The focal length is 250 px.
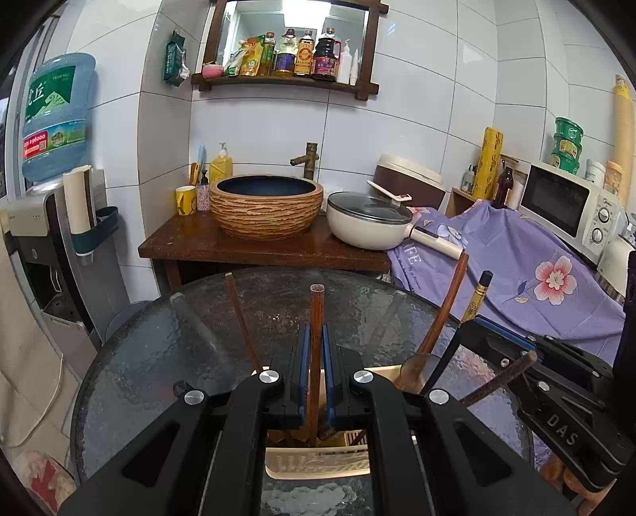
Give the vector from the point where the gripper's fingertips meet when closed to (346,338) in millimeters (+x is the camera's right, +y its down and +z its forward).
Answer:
(52, 97, 301)

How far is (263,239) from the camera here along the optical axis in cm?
71.2

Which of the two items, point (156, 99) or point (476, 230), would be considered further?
point (476, 230)

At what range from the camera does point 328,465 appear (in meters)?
0.164

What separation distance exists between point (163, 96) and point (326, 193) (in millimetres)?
794

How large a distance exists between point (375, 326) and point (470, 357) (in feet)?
0.706

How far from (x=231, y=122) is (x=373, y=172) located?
668mm

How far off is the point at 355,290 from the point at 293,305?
15.8 centimetres

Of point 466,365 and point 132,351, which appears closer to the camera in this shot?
point 132,351

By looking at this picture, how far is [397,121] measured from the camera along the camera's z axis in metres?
0.907

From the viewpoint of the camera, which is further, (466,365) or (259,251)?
(259,251)

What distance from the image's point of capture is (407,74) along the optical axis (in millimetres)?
782

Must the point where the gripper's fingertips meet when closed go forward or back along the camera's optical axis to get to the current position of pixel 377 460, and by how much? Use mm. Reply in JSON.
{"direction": "back", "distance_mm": 86}

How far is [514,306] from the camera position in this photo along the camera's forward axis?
0.563 meters

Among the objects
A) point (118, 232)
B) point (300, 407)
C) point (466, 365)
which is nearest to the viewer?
point (300, 407)

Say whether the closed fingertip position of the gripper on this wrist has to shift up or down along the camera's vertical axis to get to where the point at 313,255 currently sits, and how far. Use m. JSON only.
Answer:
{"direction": "up", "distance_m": 0.069}

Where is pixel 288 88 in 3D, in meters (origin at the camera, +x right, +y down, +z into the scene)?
(-0.120, -0.737, 0.806)

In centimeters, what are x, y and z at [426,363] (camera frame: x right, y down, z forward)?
(8.6, 7.6, 16.9)

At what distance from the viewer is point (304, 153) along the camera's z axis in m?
0.961

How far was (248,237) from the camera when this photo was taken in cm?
71.3

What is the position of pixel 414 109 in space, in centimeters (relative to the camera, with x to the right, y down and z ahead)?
(44.1, -71.6, 87.7)

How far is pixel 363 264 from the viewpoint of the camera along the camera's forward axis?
706 mm

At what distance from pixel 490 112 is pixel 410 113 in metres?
0.523

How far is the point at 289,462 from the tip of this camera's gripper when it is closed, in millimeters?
125

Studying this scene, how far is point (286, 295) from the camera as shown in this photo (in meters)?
0.522

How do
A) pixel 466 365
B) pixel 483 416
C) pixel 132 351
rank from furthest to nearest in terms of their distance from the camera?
pixel 466 365, pixel 132 351, pixel 483 416

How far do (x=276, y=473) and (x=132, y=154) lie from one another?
0.832 m
